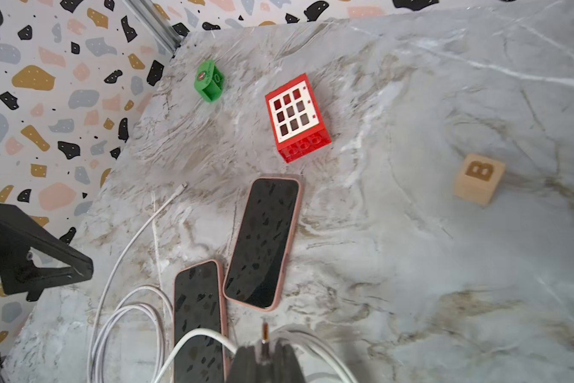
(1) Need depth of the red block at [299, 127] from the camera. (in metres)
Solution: roughly 0.357 m
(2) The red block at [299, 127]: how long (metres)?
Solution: roughly 0.098 m
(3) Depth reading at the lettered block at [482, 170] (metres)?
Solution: roughly 0.251 m
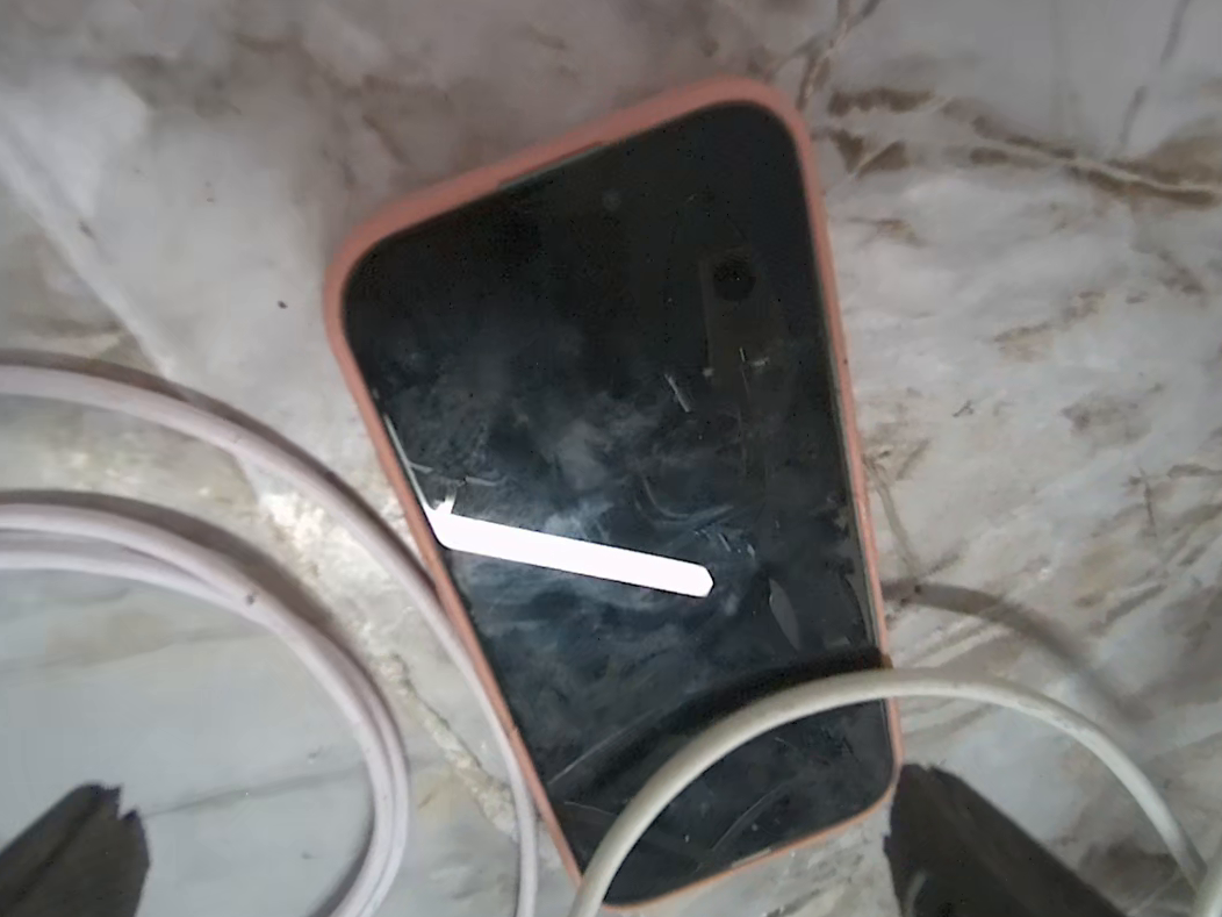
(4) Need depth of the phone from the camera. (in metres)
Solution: roughly 0.116 m
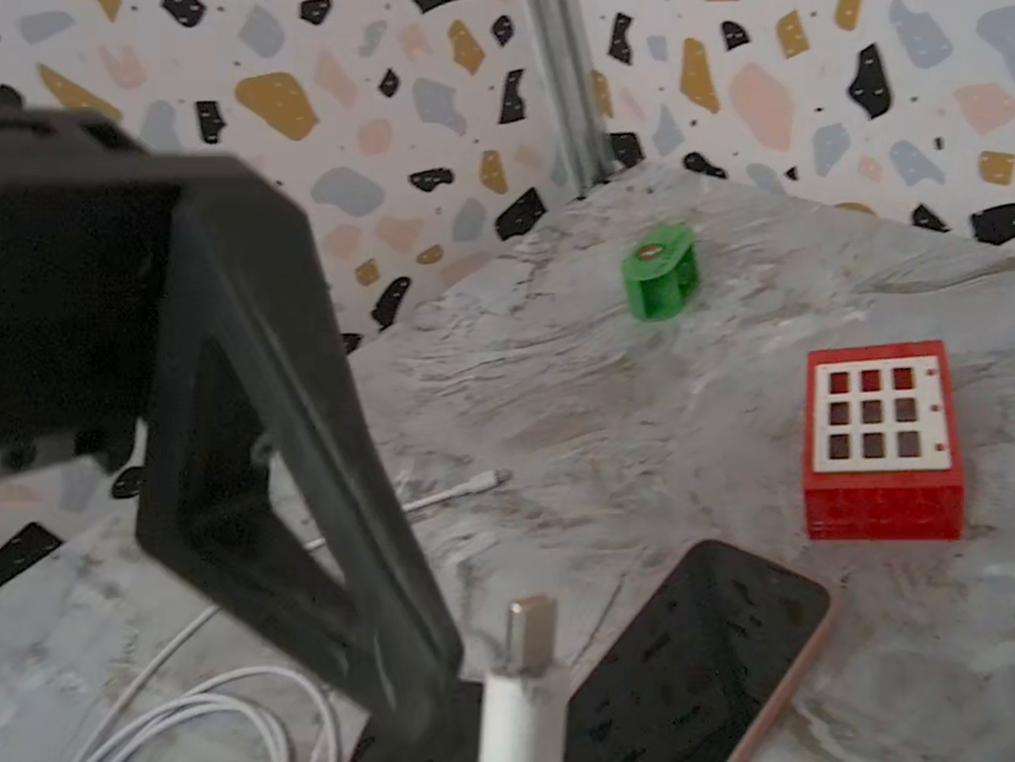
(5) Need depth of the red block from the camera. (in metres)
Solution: roughly 0.365 m
